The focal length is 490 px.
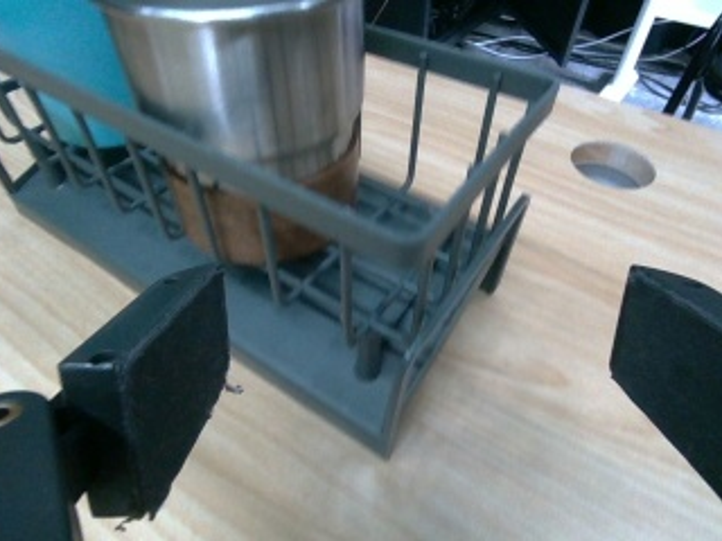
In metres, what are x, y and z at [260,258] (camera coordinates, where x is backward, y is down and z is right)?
(-0.167, -0.004, -0.034)

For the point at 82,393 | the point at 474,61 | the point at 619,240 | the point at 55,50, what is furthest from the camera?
the point at 619,240

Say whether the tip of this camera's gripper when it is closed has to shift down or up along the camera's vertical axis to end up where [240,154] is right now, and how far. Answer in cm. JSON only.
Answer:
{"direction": "up", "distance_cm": 3.8}

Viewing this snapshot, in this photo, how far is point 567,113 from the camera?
0.338m

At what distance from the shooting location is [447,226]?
10.7cm

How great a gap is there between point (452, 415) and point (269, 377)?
7.1 centimetres

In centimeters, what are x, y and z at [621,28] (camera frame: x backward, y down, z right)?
(-173.2, -87.4, 94.0)

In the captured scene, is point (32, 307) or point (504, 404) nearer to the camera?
point (504, 404)

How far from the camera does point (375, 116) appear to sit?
1.094 ft

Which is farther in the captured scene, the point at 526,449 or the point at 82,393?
the point at 526,449

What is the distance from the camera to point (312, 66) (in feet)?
0.408

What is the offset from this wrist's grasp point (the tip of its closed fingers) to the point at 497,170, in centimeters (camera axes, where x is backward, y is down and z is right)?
(-1.1, -3.2, 2.3)

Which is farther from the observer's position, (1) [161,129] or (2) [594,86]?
(2) [594,86]

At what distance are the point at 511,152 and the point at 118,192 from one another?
0.181 m

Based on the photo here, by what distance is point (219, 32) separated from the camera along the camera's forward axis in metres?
0.111

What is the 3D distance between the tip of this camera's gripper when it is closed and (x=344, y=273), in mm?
20

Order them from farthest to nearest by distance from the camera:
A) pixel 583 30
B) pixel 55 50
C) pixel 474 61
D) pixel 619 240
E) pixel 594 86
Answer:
1. pixel 583 30
2. pixel 594 86
3. pixel 619 240
4. pixel 55 50
5. pixel 474 61

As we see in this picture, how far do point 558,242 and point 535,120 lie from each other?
0.414ft

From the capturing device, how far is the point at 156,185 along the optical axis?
0.756ft

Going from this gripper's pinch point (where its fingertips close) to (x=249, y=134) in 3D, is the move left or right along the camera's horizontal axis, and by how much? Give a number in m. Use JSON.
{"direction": "left", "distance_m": 0.041}

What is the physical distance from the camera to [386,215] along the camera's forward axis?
20.3 centimetres

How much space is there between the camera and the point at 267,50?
11.6cm

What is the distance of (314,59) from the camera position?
123 millimetres

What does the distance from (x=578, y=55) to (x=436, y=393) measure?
76.10 inches

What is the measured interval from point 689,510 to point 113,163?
10.82 inches

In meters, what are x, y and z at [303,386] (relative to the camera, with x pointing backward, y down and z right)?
(-0.177, 0.042, -0.021)

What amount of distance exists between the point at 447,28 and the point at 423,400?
177.0 centimetres
